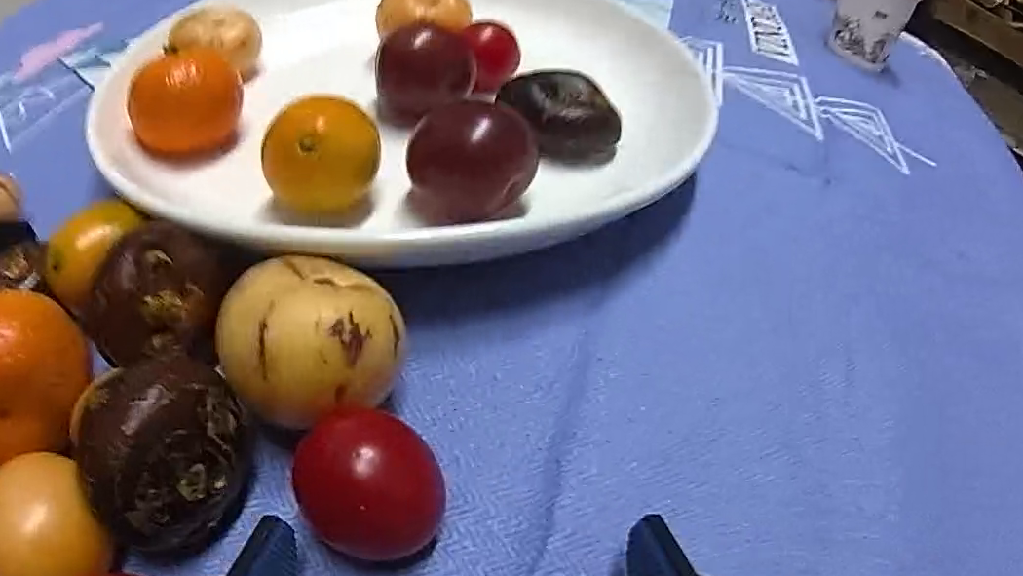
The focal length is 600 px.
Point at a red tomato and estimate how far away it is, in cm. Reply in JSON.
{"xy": [363, 475], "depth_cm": 11.3}
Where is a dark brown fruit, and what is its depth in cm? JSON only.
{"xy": [164, 435], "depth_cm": 11.0}
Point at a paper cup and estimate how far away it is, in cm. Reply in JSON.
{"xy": [872, 9], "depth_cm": 31.3}
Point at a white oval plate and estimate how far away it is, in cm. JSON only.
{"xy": [315, 13], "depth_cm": 27.9}
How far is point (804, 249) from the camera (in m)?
0.202
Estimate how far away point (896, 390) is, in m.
0.163
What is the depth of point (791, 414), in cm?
15.6
